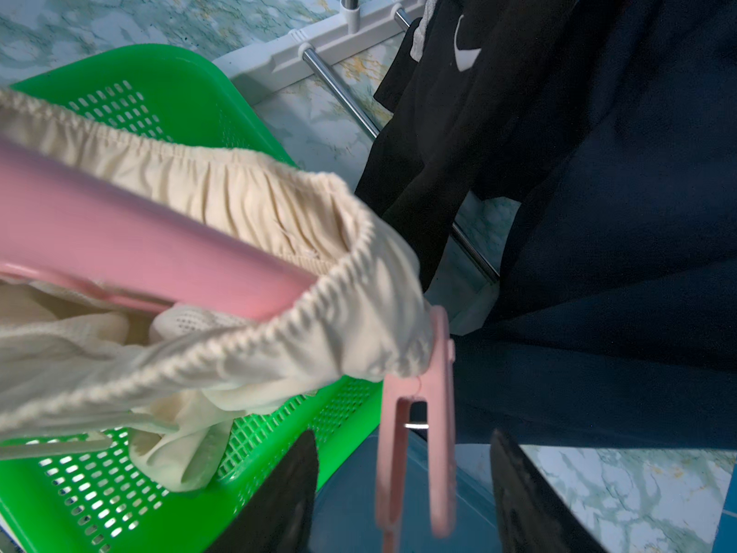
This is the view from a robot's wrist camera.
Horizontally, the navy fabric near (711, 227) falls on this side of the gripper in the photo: right
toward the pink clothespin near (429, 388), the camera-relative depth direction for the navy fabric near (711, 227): closer
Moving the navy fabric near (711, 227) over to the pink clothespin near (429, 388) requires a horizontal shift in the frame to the left.
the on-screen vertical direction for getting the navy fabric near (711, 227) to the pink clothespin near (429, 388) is down
